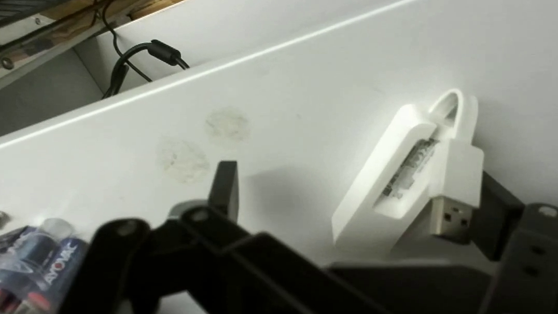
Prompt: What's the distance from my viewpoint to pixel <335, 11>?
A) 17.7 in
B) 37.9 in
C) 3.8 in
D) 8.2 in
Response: A

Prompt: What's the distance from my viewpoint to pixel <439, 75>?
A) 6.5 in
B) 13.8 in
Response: A

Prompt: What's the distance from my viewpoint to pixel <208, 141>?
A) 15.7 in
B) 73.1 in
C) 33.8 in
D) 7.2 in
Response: D

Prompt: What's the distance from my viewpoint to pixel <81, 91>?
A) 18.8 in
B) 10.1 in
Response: A

